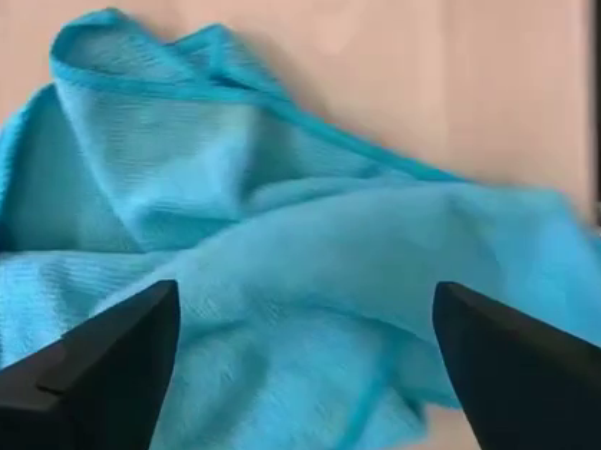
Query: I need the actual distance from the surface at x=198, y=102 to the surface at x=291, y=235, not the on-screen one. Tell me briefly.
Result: About 5.6 cm apart.
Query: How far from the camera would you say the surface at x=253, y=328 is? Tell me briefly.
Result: Maybe 15.9 cm.
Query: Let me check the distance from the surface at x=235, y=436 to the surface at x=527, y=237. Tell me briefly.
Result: It comes to 12.6 cm.
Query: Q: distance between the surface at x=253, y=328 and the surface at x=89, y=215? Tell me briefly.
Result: About 6.9 cm apart.
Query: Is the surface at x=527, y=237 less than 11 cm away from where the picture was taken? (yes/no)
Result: No
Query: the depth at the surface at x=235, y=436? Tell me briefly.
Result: Close to 16.5 cm.
